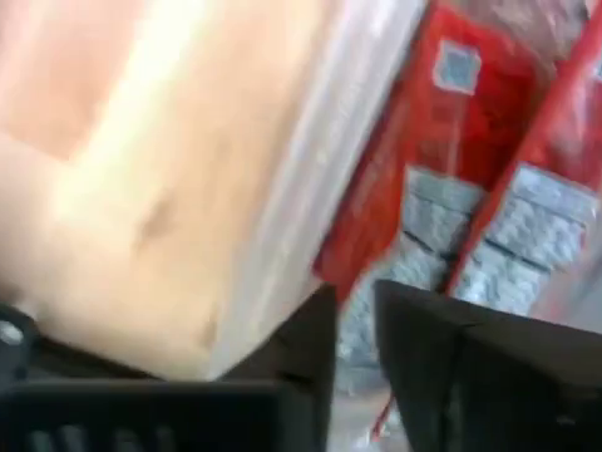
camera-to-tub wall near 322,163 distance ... 242 millimeters
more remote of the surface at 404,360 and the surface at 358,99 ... The surface at 358,99
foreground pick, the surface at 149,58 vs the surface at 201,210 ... The surface at 149,58
